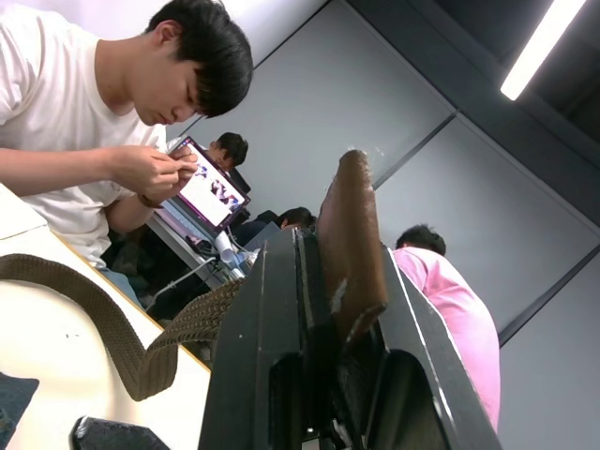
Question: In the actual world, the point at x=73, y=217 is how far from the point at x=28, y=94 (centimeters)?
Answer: 30.0 cm

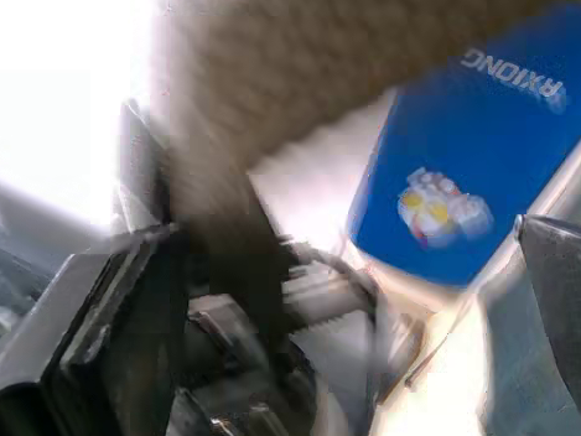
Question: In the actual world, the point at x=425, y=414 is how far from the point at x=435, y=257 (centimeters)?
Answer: 22.5 cm

